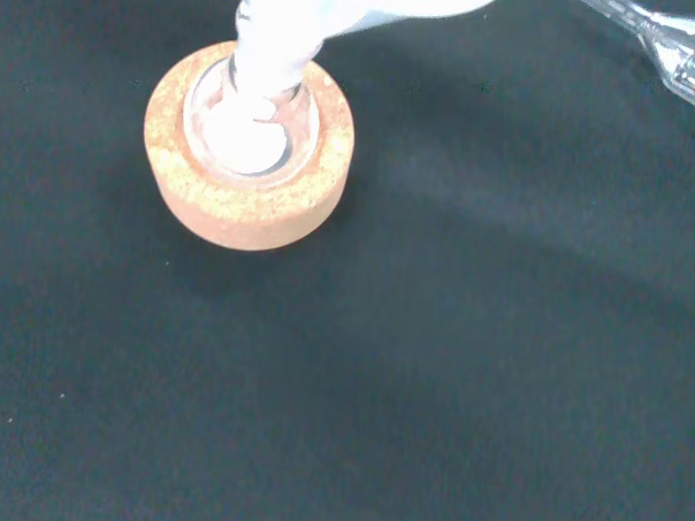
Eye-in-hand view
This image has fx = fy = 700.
point 287,199 distance from viewpoint ... 0.261 m
sensor-to-flask at 250,123 distance ... 0.249 m
estimated depth of point 219,383 ... 0.264 m
depth at point 306,270 ... 0.283 m
